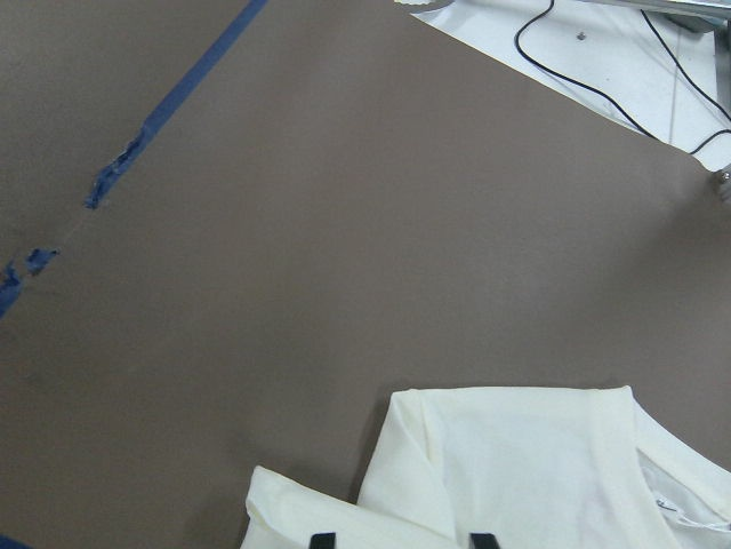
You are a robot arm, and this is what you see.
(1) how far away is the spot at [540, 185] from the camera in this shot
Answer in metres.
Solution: 0.359 metres
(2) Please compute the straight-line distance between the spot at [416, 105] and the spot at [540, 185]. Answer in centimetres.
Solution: 10.0 centimetres
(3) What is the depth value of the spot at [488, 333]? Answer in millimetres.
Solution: 298 millimetres
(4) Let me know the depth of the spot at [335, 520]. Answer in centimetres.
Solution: 21.4 centimetres
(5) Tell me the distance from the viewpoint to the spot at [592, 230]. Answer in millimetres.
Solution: 354 millimetres
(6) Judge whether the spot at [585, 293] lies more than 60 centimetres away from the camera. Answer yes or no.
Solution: No
